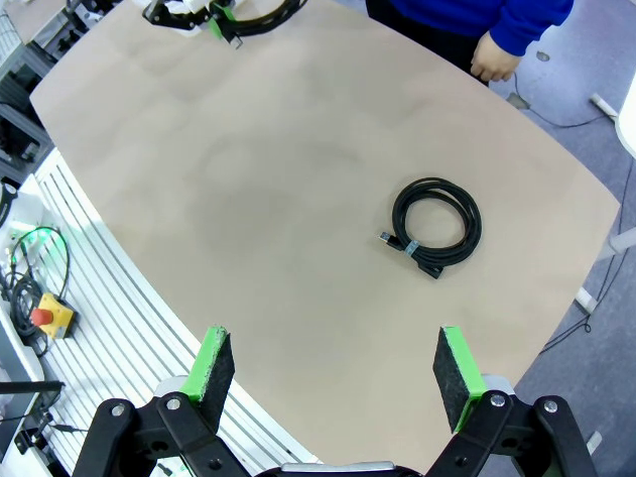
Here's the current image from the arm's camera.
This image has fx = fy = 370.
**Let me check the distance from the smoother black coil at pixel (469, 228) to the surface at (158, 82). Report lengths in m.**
0.613

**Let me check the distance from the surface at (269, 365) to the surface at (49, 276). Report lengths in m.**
0.647

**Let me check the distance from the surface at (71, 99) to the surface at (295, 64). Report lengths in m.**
0.533

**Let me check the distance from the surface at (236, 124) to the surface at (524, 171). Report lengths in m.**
0.462

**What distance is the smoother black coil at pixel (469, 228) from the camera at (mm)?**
463

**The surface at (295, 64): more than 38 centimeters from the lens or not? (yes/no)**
Yes.

